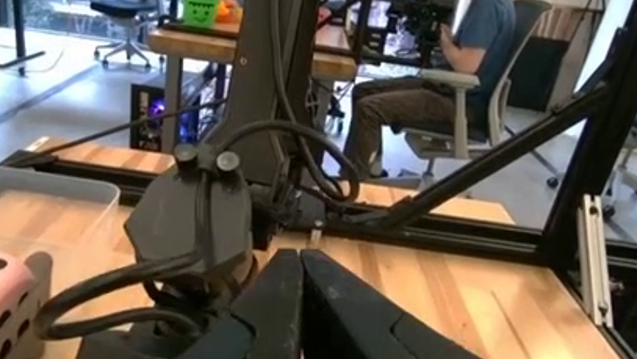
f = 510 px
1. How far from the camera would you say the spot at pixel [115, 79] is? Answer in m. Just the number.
4.12
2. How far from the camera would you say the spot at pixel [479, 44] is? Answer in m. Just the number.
2.21
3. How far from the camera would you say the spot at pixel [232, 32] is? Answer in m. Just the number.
1.93
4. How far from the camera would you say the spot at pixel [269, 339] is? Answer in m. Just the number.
0.07
